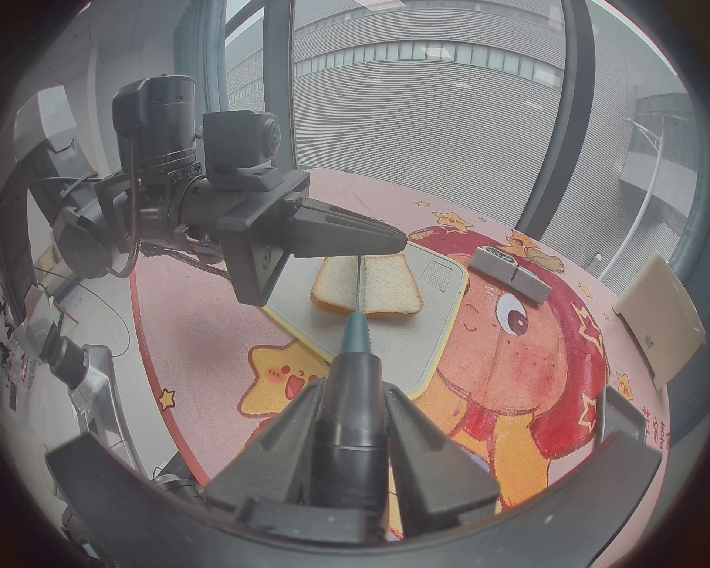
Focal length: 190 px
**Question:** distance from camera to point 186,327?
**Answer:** The camera is 152 mm from point 186,327.

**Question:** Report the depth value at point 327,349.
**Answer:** Maybe 147 mm.

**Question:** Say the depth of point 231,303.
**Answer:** Looks like 178 mm.

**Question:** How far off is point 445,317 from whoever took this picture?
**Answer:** Somewhere near 173 mm.

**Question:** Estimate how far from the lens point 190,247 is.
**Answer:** It's 96 mm away.

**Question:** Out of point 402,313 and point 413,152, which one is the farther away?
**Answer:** Point 413,152 is farther.

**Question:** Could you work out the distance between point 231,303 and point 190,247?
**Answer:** Estimated: 96 mm.

